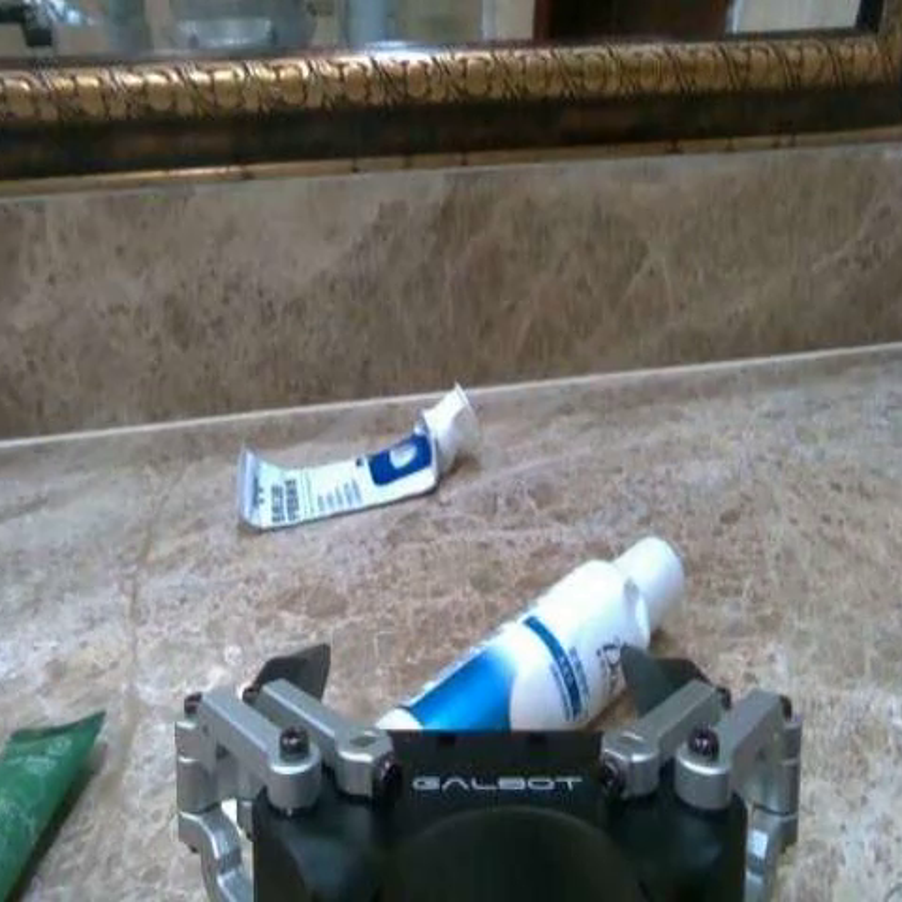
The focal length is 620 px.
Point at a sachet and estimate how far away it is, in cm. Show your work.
Position in the image: (350, 480)
Endpoints: (239, 501), (476, 428)
Apparent size = sqrt((476 - 239)^2 + (501 - 428)^2) = 248 px
Actual size: about 14.4 cm
Distance = focal length * actual size / apparent size = 620 * 14.4 / 248 = 36.0 cm
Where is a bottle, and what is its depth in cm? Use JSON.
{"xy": [540, 654], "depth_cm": 20.8}
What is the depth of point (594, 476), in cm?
37.2
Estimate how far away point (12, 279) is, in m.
0.397
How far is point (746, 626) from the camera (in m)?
0.272
